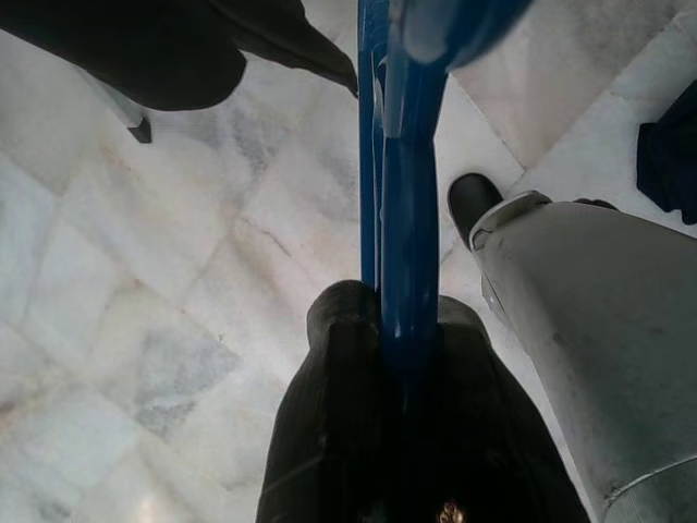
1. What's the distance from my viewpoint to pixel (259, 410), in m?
Roughly 0.757 m.
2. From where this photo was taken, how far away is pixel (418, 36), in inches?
Looks like 2.4 in.
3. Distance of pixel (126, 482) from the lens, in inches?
I'd estimate 33.9 in.
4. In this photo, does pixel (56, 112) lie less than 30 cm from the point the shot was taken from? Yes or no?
No
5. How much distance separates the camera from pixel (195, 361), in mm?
Maybe 761 mm.
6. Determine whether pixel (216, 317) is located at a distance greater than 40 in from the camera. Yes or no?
No
